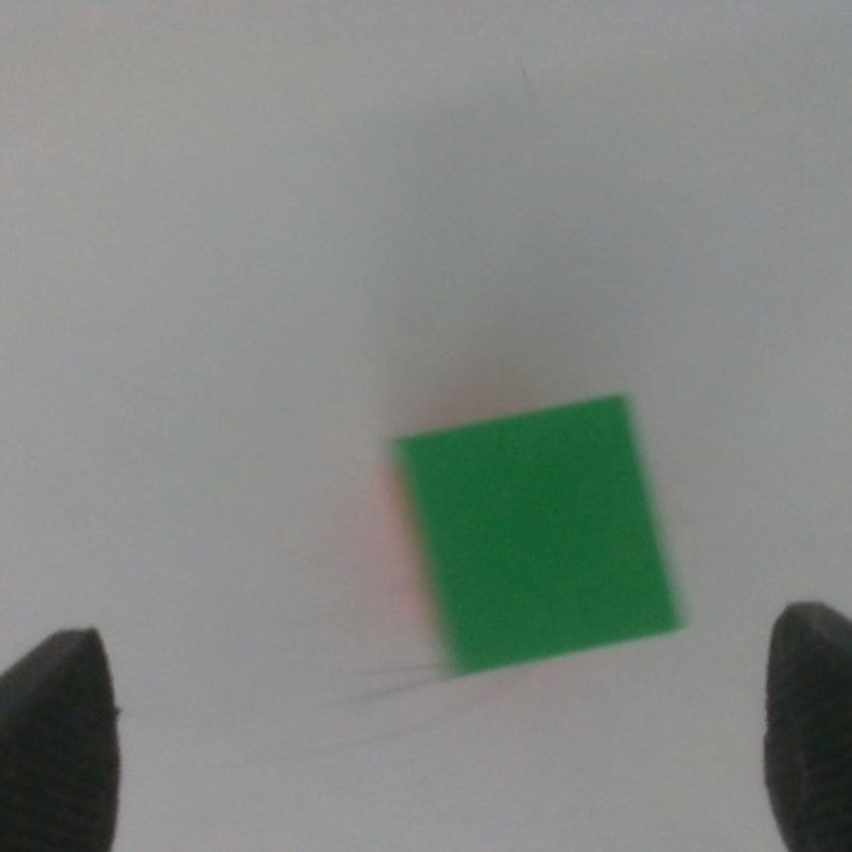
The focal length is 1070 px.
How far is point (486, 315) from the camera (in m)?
0.32
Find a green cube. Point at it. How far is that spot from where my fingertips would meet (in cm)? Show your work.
Where the fingertips would meet: pixel (464, 688), depth ≈ 11.9 cm
Green cube: pixel (536, 531), depth ≈ 20.0 cm
Forward = object depth − fingertip depth = 20.0 − 11.9 = 8.1 cm
Right of the fingertips ≈ 1.6 cm
Down from the fingertips ≈ -1.0 cm
Straight-line distance = √(forward² + right² + down²) = √(8.1² + 1.6² + (-1.0)²) = 8.3 cm
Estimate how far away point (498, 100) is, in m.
0.33
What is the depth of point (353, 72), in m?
0.33
